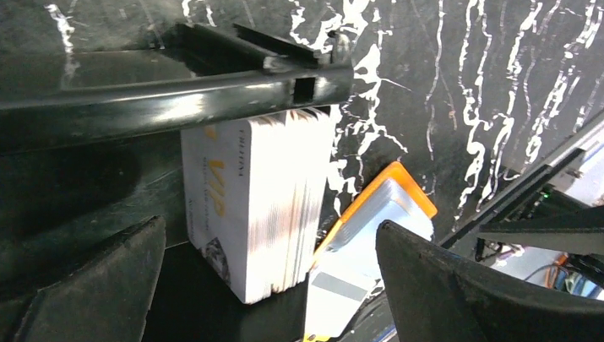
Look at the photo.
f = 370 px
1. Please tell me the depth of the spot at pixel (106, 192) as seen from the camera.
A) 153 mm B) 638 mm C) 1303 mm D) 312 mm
A
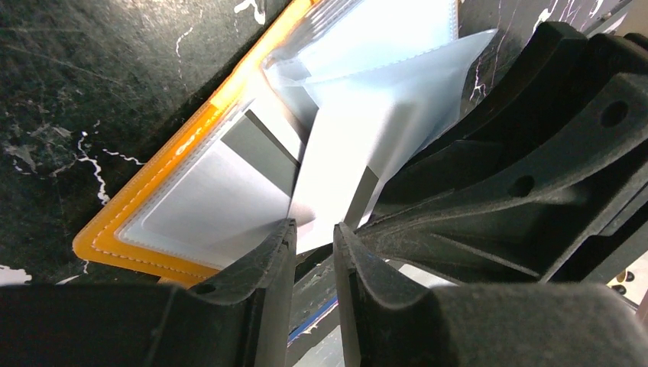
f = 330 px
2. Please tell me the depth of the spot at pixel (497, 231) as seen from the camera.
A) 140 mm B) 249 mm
A
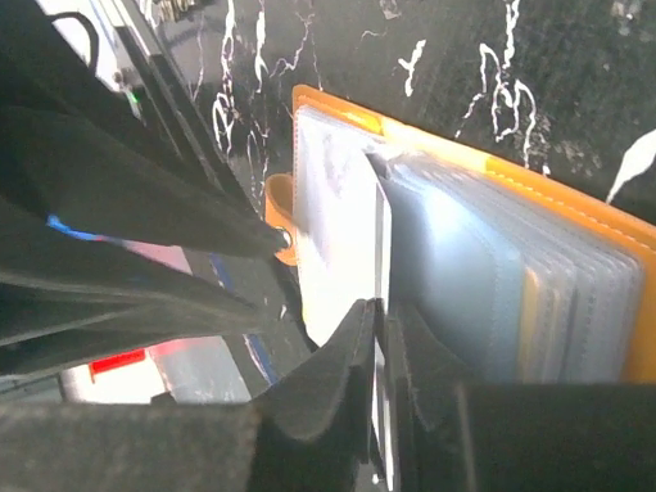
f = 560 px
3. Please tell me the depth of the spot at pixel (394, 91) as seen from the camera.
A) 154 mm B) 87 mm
A
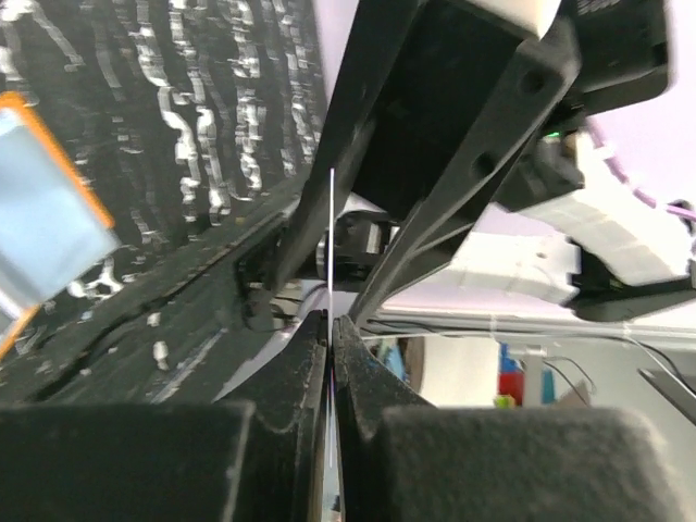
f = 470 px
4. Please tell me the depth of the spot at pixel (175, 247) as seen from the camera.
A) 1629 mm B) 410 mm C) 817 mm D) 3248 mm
B
